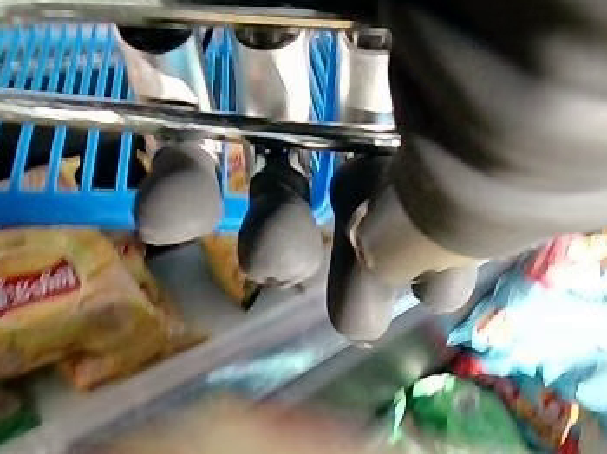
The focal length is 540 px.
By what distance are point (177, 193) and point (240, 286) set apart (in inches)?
20.75

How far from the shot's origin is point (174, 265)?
26.78 inches

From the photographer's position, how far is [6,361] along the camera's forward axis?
42.6 centimetres

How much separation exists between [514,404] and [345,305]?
0.527 m

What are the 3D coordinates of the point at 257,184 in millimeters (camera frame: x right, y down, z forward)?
(-11, -10, 130)

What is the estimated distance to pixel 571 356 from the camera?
50.8 cm

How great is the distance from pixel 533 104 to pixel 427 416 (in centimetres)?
53.3

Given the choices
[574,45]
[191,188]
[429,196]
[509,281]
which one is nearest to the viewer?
[574,45]

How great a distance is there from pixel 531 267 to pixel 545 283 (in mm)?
19

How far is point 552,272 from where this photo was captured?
1.624 feet

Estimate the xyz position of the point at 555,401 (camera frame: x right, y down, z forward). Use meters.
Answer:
(0.255, 0.178, 0.544)

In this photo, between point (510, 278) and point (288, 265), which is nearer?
point (288, 265)

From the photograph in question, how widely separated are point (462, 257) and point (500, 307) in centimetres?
43.9

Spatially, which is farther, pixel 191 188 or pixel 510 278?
pixel 510 278

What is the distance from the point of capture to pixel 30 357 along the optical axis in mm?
441

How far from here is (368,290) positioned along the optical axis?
114mm

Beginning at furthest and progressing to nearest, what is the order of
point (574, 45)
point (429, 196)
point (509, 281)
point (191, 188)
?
point (509, 281), point (191, 188), point (429, 196), point (574, 45)

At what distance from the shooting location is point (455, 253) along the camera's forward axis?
9.1 cm

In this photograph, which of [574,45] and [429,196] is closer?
[574,45]

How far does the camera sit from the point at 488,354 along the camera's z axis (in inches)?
21.60

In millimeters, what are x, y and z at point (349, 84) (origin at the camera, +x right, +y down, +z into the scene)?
(10, -32, 127)

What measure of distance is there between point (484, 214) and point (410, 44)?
0.023 m

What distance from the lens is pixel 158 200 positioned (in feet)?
0.366
